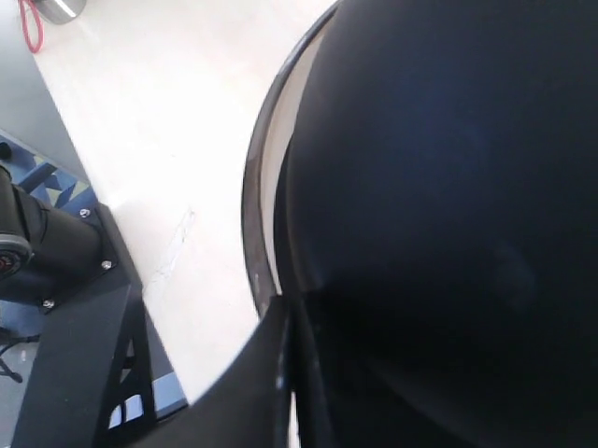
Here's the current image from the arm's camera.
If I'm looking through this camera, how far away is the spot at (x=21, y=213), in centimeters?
41.6 cm
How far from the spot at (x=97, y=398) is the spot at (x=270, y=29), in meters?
0.480 m
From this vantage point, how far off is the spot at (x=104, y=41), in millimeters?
696 mm
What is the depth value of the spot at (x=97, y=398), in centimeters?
43.2 cm
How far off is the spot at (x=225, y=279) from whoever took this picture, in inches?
19.2 in
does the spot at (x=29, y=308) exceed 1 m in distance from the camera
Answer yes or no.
no
